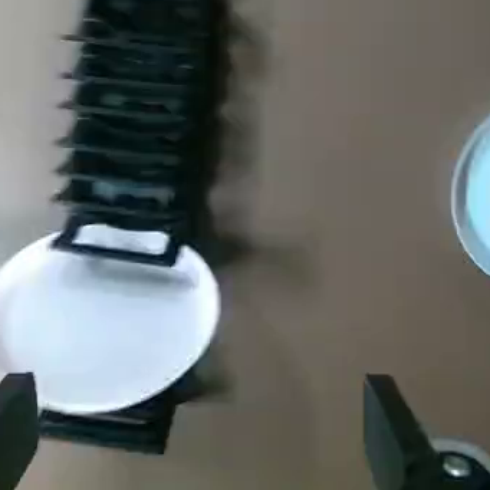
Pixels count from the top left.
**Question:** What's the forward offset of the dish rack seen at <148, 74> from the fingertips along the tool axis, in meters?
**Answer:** 0.320 meters

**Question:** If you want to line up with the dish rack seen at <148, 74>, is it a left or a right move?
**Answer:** left

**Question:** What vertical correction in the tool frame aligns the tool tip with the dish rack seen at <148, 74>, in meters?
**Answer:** up: 0.110 meters

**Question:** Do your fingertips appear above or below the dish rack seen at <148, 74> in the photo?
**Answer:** below

